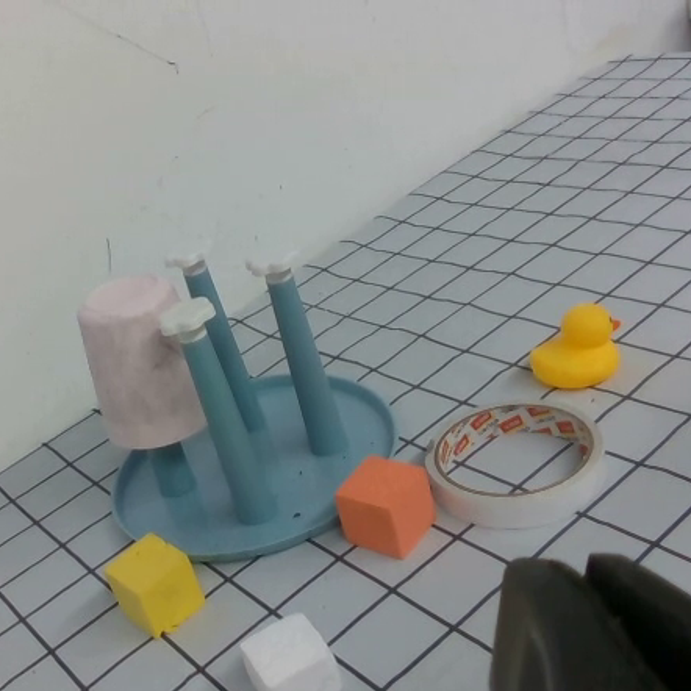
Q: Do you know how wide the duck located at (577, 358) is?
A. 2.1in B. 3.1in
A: A
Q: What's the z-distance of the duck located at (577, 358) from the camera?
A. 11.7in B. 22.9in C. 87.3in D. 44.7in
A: B
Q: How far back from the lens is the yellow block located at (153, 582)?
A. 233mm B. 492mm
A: B
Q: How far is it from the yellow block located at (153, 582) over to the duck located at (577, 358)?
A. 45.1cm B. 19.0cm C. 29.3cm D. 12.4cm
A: C
